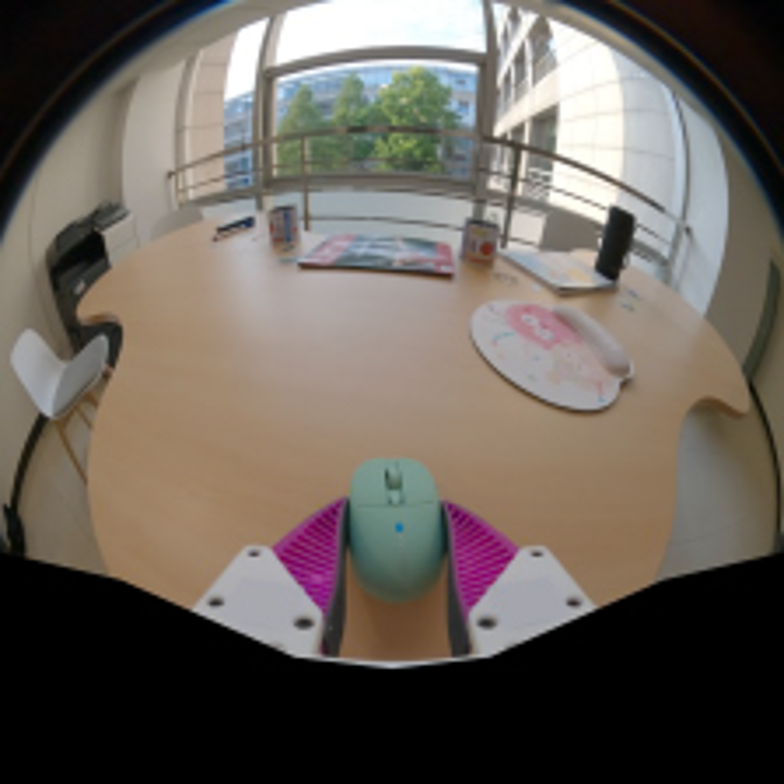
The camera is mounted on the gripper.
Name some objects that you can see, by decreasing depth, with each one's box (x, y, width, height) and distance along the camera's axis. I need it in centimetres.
1. white chair: [150, 206, 53, 36], 121.0 cm
2. white chair: [539, 210, 63, 42], 116.3 cm
3. magazine: [301, 234, 154, 42], 55.8 cm
4. magazine: [500, 248, 116, 46], 55.1 cm
5. black cylindrical speaker: [595, 206, 42, 74], 54.0 cm
6. mug: [462, 220, 38, 46], 50.2 cm

